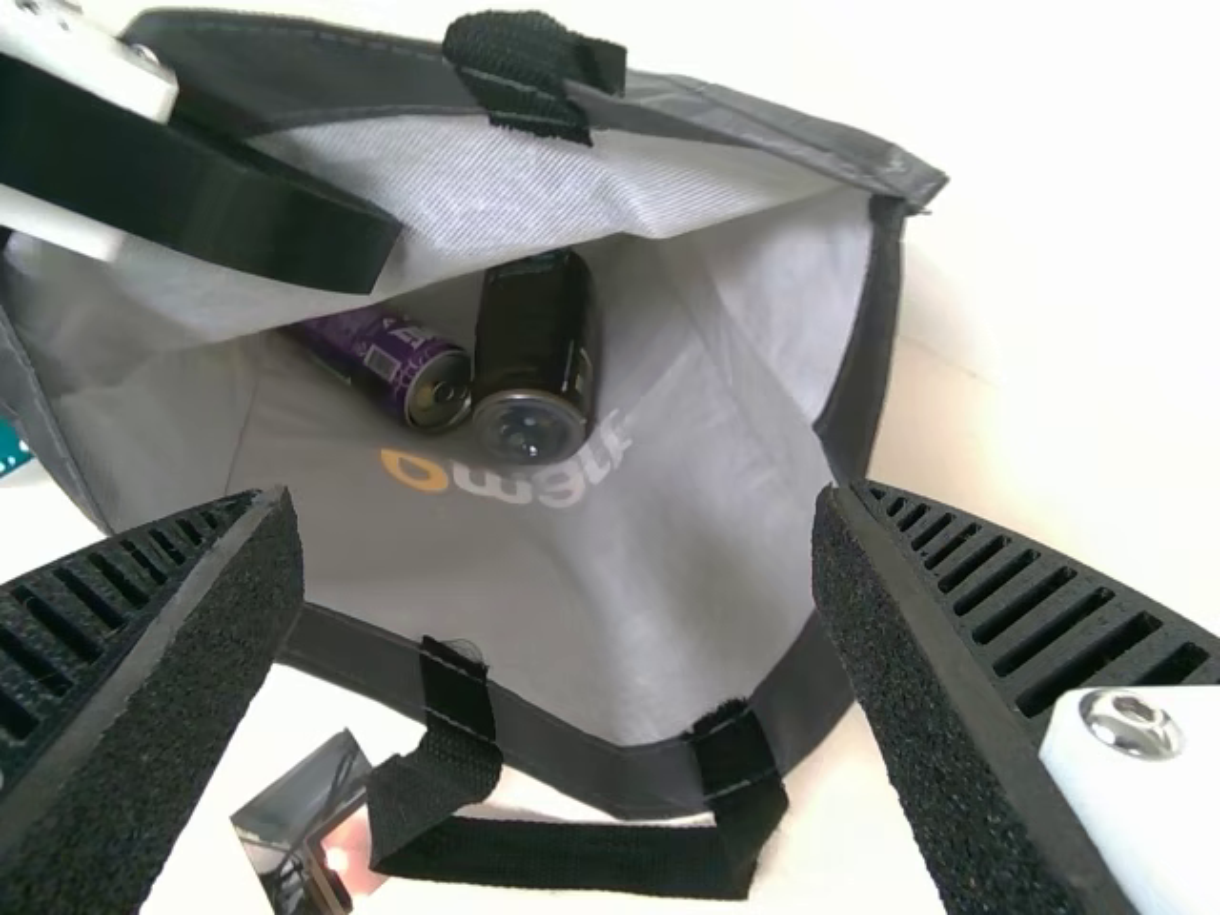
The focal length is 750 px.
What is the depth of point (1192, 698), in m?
0.061
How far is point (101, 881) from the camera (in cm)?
6.5
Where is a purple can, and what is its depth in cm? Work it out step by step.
Position in the image: (395, 361)
Opposite edges: (363, 392), (410, 320)
Span in the image = sqrt((410 - 363)^2 + (392 - 320)^2) = 86 px
Real span: about 4.8 cm
Distance from the camera = focal length * real span / span in the image = 750 * 4.8 / 86 = 41.9 cm
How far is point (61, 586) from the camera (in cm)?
8.4
